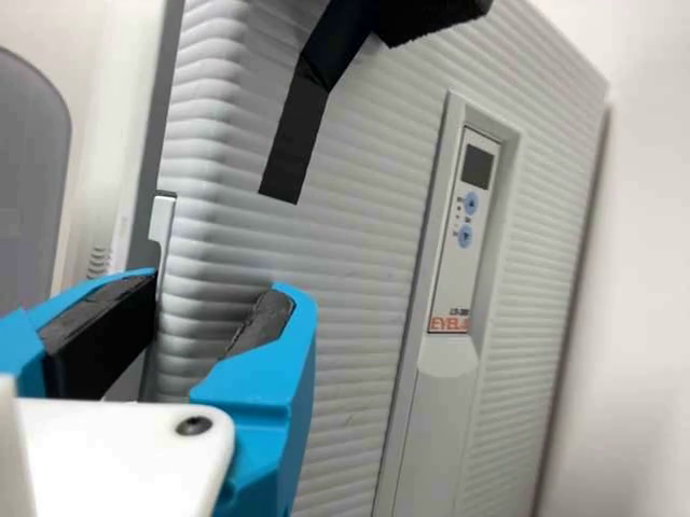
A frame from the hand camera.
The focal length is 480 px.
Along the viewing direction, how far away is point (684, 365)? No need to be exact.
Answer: It's roughly 0.30 m from the lens.
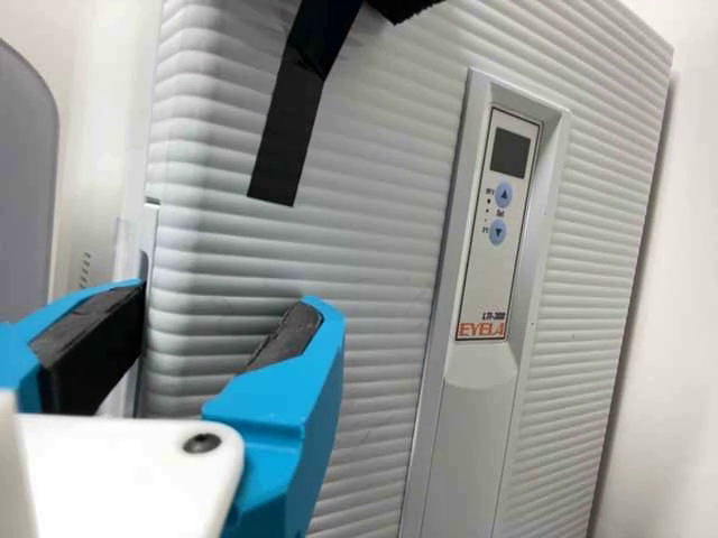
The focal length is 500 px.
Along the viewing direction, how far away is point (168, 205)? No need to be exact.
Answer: It's roughly 0.18 m from the lens.
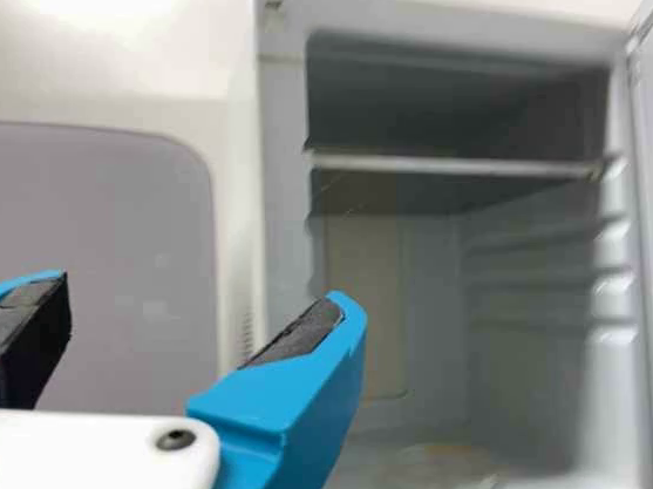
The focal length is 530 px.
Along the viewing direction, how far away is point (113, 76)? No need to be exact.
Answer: It's roughly 0.36 m from the lens.
